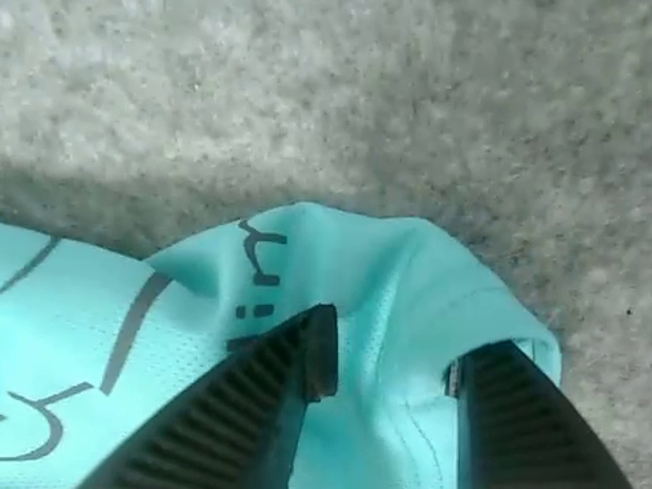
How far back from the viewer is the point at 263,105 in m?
0.122

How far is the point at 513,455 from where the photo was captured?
8.7 cm

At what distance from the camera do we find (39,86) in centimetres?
12.6

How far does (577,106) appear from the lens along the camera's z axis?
115mm

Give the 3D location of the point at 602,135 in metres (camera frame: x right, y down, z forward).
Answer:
(0.056, -0.022, 0.117)

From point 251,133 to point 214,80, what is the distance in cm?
1.3

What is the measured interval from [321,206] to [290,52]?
0.032m

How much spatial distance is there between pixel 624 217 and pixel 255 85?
82 millimetres

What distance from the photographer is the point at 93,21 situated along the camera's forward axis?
11.9 cm

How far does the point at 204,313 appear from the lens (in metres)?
0.124

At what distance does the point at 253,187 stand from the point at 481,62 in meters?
0.054

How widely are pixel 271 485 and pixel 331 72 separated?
76mm

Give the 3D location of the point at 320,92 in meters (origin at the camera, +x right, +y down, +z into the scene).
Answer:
(-0.001, -0.031, 0.120)

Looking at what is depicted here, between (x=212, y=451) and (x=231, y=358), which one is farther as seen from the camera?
(x=231, y=358)

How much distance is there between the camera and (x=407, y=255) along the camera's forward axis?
11.9cm

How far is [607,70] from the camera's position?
0.111 metres

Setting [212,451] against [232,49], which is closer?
[212,451]

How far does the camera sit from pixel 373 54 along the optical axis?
0.116 meters

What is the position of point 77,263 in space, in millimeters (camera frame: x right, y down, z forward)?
(-51, 4, 127)
